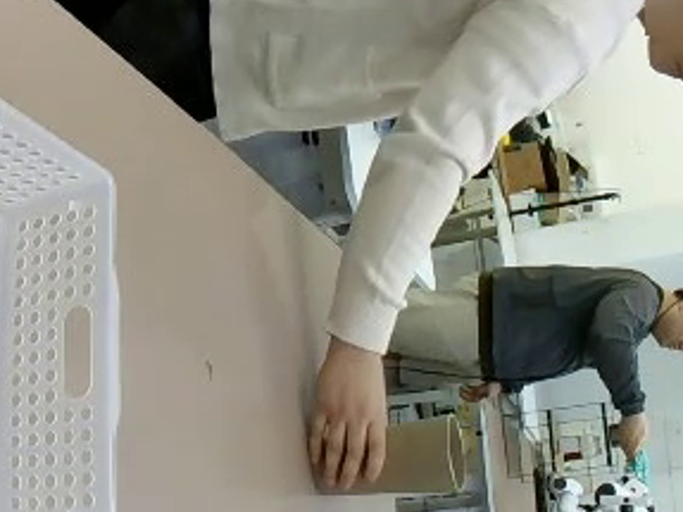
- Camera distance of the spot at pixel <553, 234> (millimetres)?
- Its depth is about 4820 millimetres.
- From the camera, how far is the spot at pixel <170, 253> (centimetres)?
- Roughly 68.7 centimetres.
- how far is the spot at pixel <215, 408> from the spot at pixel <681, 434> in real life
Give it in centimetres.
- Around 445.9 centimetres, point to point.
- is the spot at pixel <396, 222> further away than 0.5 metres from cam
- Yes.
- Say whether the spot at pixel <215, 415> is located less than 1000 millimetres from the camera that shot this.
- Yes.
